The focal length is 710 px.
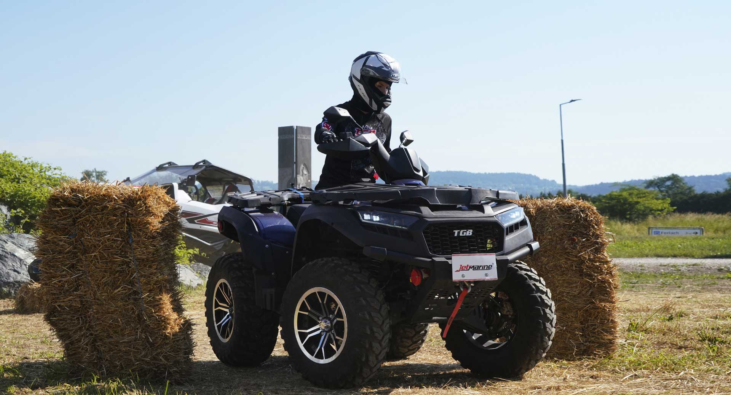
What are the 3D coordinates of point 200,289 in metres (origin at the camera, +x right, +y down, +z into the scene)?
(-3.01, 1.67, 12.95)

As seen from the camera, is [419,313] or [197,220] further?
[197,220]

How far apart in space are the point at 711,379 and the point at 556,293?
5.02ft

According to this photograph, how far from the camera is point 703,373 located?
5156 mm

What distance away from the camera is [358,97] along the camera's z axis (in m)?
5.79

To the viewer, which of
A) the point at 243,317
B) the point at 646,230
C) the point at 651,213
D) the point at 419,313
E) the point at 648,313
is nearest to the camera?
the point at 419,313

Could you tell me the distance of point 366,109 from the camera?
5.82 m

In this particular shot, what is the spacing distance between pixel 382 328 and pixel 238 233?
173cm

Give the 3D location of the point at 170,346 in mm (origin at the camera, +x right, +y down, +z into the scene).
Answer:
(-1411, 1077, 5160)

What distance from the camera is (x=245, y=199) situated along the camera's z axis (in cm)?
564

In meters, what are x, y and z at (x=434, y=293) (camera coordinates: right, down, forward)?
(0.43, 0.60, 4.46)

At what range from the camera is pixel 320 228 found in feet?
16.3

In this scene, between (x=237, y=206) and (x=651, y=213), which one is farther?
(x=651, y=213)

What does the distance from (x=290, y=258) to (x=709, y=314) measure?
17.2ft

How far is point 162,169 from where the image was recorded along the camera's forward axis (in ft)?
53.8

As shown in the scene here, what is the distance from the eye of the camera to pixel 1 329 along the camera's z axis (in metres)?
8.18

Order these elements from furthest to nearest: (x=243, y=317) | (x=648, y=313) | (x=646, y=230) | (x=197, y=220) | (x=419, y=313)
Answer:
(x=646, y=230) → (x=197, y=220) → (x=648, y=313) → (x=243, y=317) → (x=419, y=313)

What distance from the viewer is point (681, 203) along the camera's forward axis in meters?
57.2

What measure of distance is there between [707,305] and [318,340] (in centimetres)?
623

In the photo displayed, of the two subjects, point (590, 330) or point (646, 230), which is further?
point (646, 230)

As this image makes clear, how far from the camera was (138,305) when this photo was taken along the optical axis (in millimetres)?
5145

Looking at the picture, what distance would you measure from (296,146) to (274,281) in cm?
663

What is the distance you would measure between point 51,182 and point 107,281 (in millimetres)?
9608
